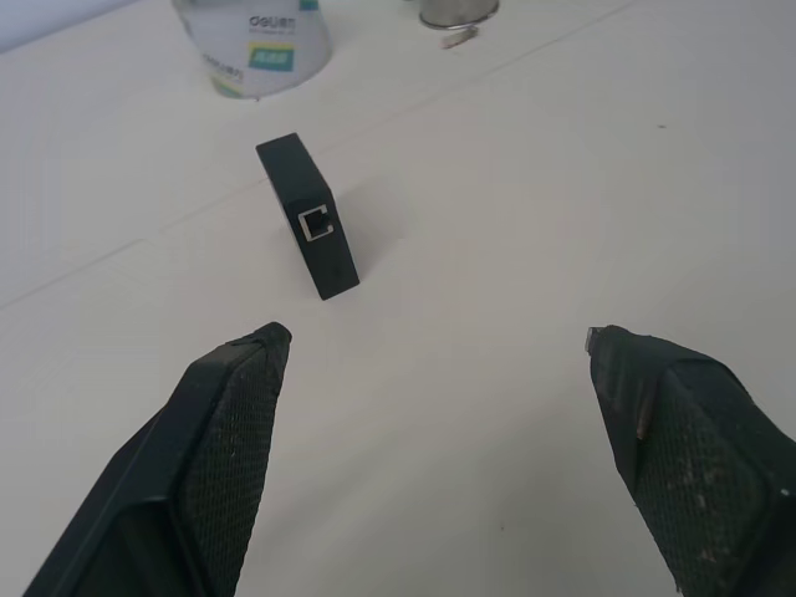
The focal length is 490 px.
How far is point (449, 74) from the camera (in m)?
0.32
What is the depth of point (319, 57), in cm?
34.3
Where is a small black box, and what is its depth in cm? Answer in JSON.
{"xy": [300, 185], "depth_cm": 18.5}
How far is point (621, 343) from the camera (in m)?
0.09
